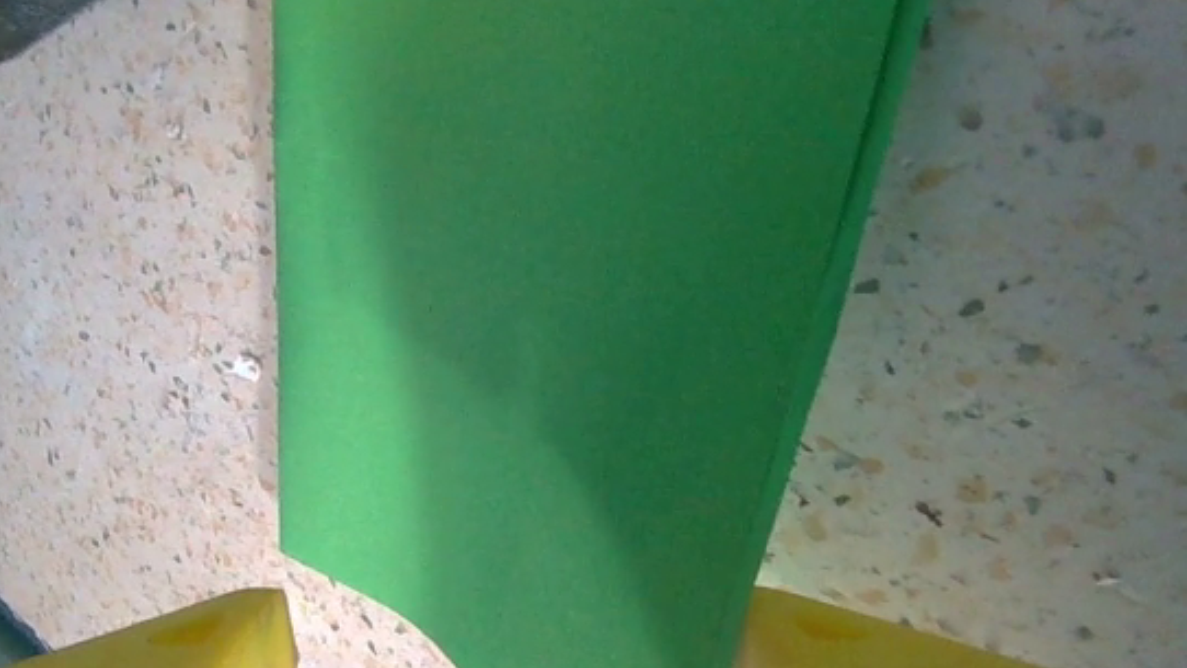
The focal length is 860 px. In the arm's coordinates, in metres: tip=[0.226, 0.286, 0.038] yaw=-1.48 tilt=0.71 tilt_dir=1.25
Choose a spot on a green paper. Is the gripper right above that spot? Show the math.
Green paper: pixel (601, 18)
Going straight down, the gripper lands at: (624, 543)
Offset right in the image ≈ -0.003 m
Offset up in the image ≈ 0.067 m
Image right, in the arm's axes = (cos(yaw), sin(yaw)) = (cos(-1.48), sin(-1.48)) = (0.091, -0.996)
Image up, in the arm's axes = (-sin(yaw), cos(yaw)) = (0.996, 0.091)
Move = offset right × image right + offset up × image up = -0.003 × (0.091, -0.996) + 0.067 × (0.996, 0.091) = (0.066, 0.009) m
Goal = tip + move = (0.226, 0.286) + (0.066, 0.009) = (0.292, 0.295) m
Distance to move = √(0.066² + 0.009²) = 0.067 m
Lined up (within 0.02 m)? 0.067 ≥ 0.02, so no
